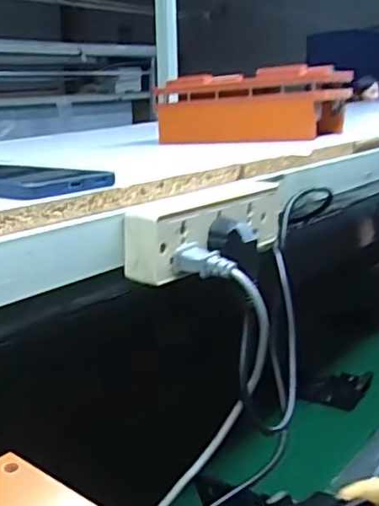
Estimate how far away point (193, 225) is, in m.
0.447
